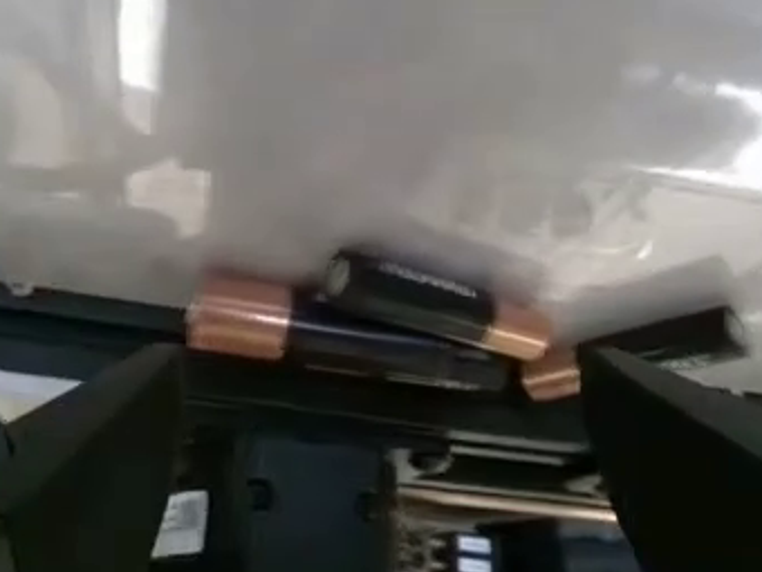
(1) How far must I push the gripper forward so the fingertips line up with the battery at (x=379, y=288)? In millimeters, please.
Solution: 20 mm.
